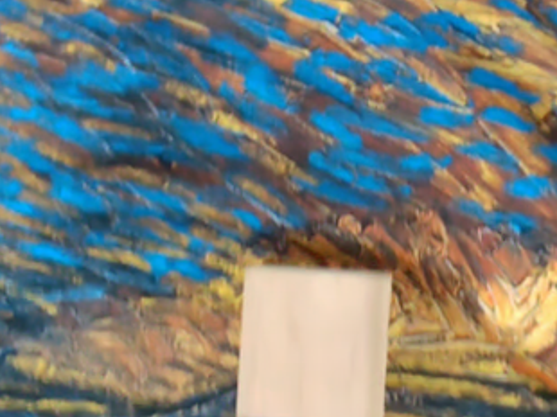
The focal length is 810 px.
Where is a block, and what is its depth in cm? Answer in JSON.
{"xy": [317, 311], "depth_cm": 32.2}
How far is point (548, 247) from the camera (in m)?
0.380
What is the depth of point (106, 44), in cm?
37.2
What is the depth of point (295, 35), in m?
0.373
